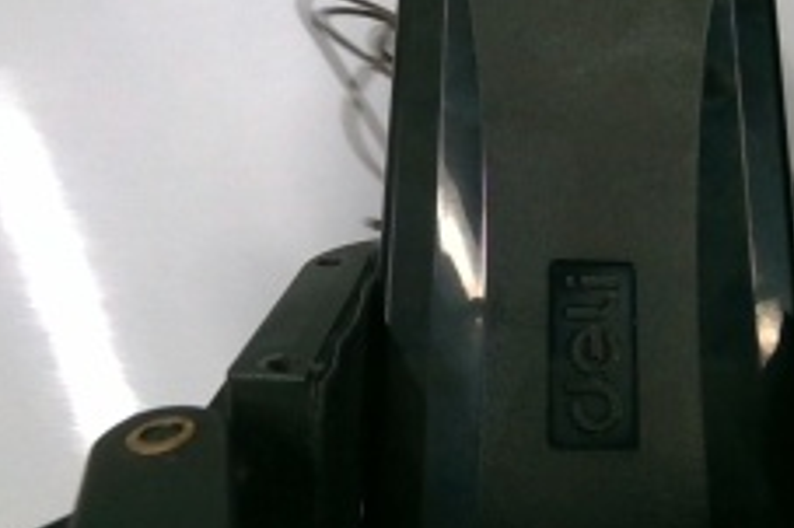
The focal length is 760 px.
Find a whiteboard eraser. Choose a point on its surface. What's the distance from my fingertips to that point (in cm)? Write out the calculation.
Where the fingertips would meet: at (555, 285), depth ≈ 11.2 cm
Whiteboard eraser: at (578, 295), depth ≈ 7.6 cm
Forward = object depth - fingertip depth = 7.6 - 11.2 = -3.6 cm
Right of the fingertips ≈ -0.1 cm
Down from the fingertips ≈ -0.1 cm
Distance = √(forward² + right² + down²) = √((-3.6)² + (-0.1)² + (-0.1)²) = 3.6 cm
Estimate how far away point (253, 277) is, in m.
0.117
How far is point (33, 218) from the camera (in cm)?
11.8
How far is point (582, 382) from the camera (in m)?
0.074
